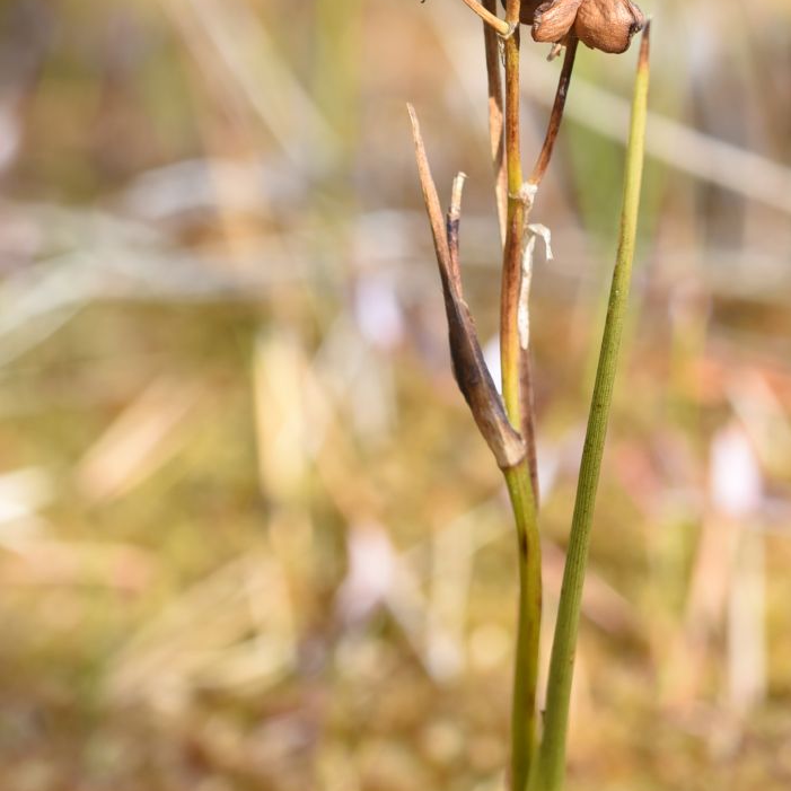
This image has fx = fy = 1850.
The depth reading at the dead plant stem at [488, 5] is 15.8 centimetres.
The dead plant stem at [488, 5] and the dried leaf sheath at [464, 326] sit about 2.7 centimetres from each other.
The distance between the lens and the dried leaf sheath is 15.9 centimetres.
